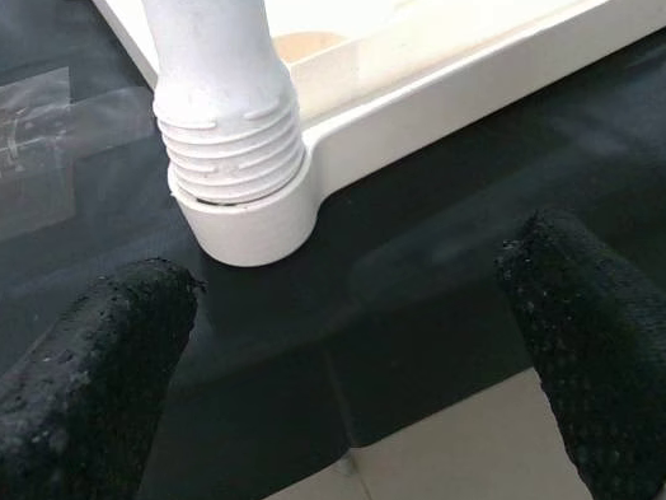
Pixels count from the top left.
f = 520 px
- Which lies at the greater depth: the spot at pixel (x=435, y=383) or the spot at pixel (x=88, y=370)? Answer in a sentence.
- The spot at pixel (x=435, y=383) is further.
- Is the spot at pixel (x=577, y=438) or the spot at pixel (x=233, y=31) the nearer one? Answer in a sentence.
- The spot at pixel (x=577, y=438) is nearer.
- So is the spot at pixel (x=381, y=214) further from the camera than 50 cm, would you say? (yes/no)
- no
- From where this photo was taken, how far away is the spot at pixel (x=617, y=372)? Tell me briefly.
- About 6.9 cm.
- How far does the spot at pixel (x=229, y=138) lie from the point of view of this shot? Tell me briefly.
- 15.1 cm.
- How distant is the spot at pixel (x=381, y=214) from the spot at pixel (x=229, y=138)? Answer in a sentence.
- They're about 8.5 cm apart.
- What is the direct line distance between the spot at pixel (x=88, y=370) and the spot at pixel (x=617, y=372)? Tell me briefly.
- Around 6.8 cm.
